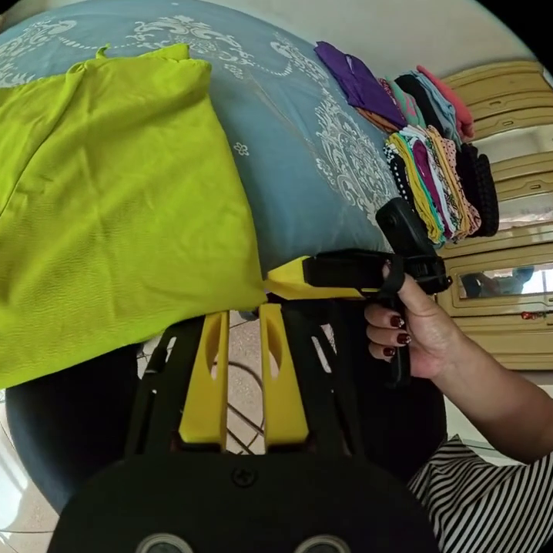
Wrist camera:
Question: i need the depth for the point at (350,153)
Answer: ~741 millimeters.

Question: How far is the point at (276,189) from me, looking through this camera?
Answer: ~441 millimeters.

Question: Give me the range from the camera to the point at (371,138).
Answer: ~977 millimeters.

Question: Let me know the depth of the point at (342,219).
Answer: ~567 millimeters.

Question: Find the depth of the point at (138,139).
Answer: ~258 millimeters.

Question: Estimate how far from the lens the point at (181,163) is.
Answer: ~293 millimeters.

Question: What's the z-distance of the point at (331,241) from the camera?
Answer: ~510 millimeters.

